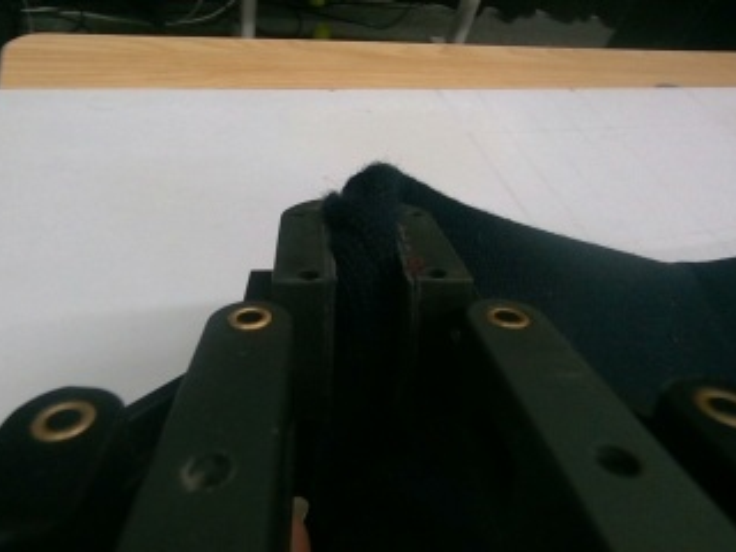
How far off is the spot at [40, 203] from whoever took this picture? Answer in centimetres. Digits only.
21.4
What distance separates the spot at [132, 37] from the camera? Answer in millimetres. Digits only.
347
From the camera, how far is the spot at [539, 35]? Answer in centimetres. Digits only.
220.6
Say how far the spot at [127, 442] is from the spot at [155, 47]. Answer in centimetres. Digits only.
36.0
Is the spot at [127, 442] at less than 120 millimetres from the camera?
yep
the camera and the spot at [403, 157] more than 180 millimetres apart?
yep
